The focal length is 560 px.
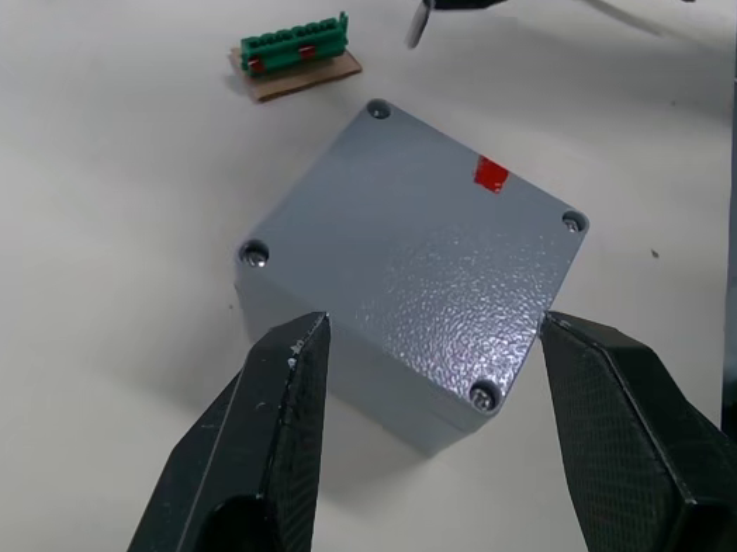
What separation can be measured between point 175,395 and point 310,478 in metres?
0.111

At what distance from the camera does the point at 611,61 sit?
0.948 feet

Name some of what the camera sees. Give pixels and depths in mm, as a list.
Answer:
- lid [411, 245]: 146 mm

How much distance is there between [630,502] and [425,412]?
86mm

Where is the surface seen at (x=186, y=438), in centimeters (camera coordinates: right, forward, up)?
(-2.1, 6.5, -1.9)

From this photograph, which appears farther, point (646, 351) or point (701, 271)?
point (701, 271)

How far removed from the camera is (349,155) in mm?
157

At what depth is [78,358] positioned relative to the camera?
0.174 m

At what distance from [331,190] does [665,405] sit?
0.104 meters

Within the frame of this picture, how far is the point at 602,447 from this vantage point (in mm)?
71

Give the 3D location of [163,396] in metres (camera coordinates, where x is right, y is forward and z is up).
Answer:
(-0.064, 0.173, -0.038)

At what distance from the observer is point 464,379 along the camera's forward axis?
0.428 feet

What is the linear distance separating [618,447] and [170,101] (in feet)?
0.721

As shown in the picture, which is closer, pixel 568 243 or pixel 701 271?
pixel 568 243

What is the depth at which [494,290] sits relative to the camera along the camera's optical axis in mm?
144

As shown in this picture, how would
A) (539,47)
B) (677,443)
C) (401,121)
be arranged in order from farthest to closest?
(539,47) > (401,121) > (677,443)

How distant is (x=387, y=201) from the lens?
0.497 feet

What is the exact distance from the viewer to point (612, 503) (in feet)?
0.223
